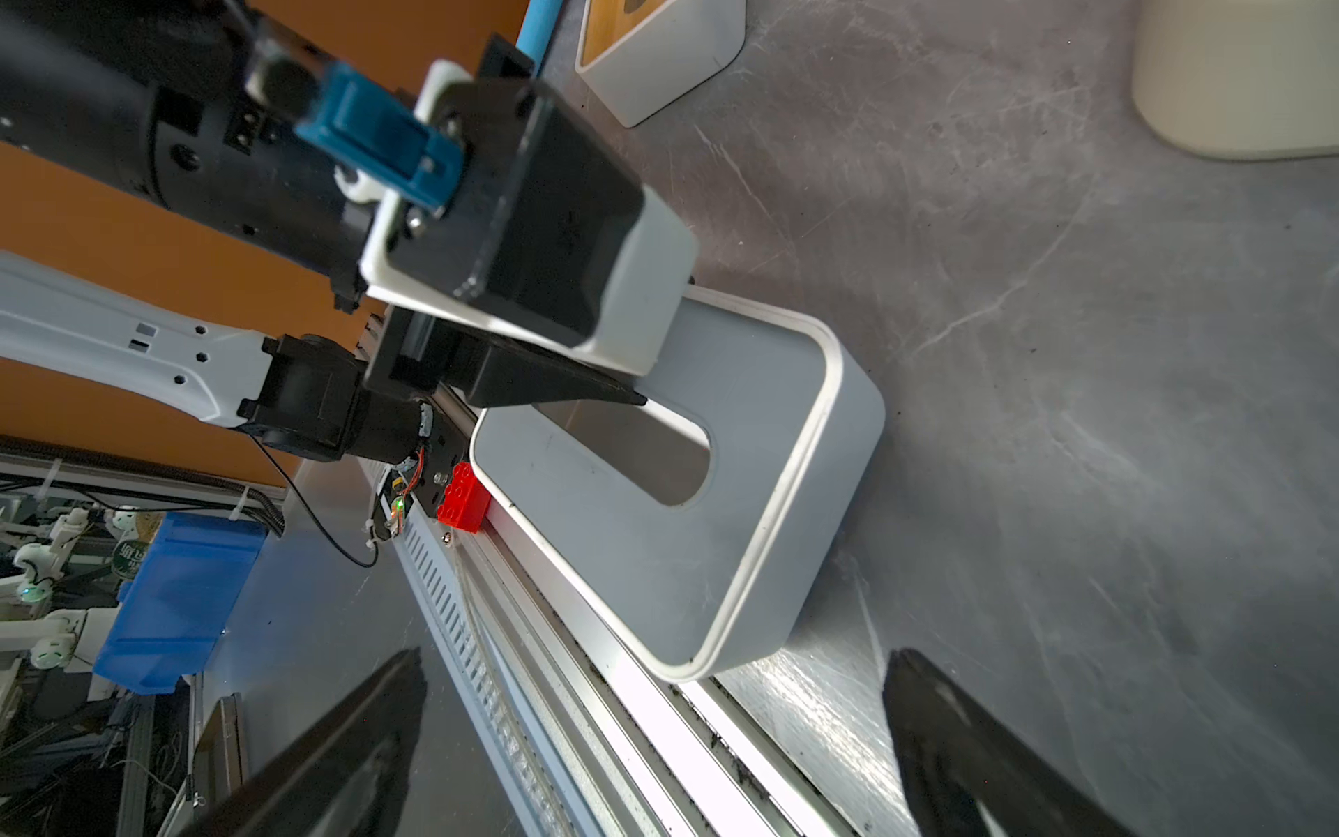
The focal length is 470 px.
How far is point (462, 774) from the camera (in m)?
0.311
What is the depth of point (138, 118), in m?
0.110
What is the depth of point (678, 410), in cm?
18.7
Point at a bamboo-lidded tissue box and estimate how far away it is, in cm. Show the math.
Pixel: (653, 47)
Endpoints: (575, 63), (729, 63)
Size in the image = 729 - 575 = 154 px
Physical size: about 12.4 cm
Distance from the camera = focal length * physical size / size in the image = 470 * 12.4 / 154 = 37.8 cm
